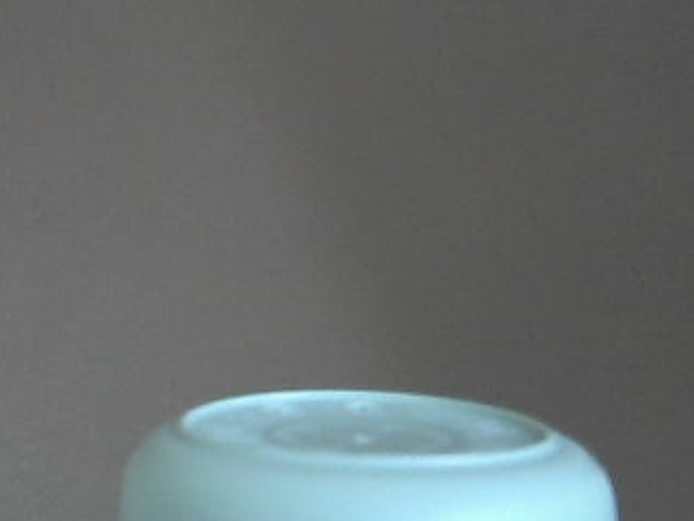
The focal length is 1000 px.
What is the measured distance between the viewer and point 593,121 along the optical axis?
23.4cm

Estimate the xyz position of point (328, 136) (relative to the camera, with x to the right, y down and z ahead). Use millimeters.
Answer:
(-4, -29, 237)

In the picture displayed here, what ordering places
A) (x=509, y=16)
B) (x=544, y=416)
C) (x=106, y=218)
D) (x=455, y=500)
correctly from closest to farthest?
(x=455, y=500) → (x=509, y=16) → (x=106, y=218) → (x=544, y=416)

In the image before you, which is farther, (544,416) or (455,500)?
(544,416)

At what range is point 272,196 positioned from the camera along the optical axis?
0.804ft

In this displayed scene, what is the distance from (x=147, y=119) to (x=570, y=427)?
135 mm

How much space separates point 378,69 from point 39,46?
0.080 meters

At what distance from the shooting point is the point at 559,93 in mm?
231

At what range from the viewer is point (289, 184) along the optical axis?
243mm

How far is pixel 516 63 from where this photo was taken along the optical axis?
0.748 feet

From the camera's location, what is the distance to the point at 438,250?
0.819 ft

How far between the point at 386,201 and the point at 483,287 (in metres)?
0.033

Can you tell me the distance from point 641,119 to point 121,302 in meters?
0.135

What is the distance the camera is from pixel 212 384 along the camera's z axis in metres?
0.269

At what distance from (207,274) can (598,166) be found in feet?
0.324

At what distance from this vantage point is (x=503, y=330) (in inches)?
10.19

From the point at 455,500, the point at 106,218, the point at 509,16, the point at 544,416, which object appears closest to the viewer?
the point at 455,500

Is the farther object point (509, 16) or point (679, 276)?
point (679, 276)

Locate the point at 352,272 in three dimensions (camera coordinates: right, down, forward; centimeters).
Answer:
(0.1, 0.3, 25.3)

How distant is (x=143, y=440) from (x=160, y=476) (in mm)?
191

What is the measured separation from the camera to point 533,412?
0.883 feet

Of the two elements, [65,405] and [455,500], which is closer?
[455,500]

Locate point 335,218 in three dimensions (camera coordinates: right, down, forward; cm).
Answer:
(-0.3, -1.0, 24.7)
